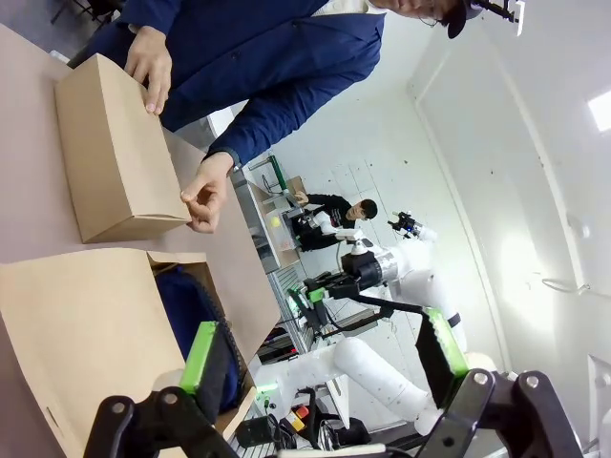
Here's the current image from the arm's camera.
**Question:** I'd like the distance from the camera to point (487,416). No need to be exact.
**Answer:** 8cm

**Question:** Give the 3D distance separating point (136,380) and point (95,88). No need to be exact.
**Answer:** 34cm

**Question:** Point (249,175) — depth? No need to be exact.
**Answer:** 221cm

